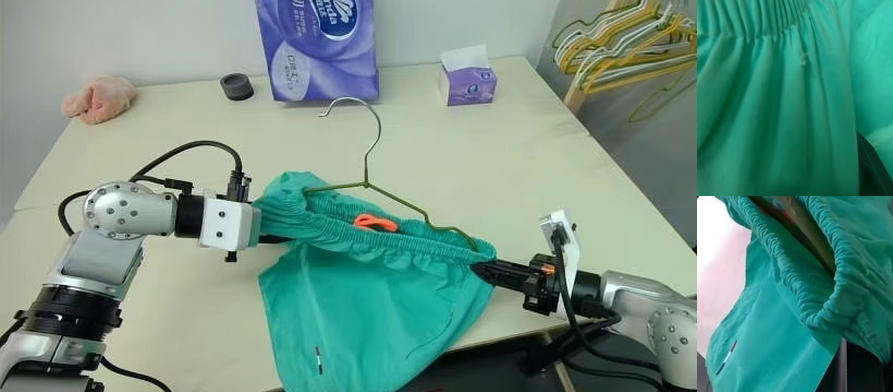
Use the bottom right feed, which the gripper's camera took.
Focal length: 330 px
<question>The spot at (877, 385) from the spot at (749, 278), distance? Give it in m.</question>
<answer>Roughly 0.251 meters.</answer>
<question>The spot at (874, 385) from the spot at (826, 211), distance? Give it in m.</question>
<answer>Roughly 0.045 meters.</answer>
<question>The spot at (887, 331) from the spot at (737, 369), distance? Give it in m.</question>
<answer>Roughly 0.152 meters.</answer>
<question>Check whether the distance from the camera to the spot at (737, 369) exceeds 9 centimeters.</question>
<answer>yes</answer>
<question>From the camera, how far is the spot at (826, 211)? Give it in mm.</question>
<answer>It's 83 millimeters away.</answer>
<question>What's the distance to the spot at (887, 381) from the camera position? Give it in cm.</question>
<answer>Depth: 6.6 centimeters.</answer>
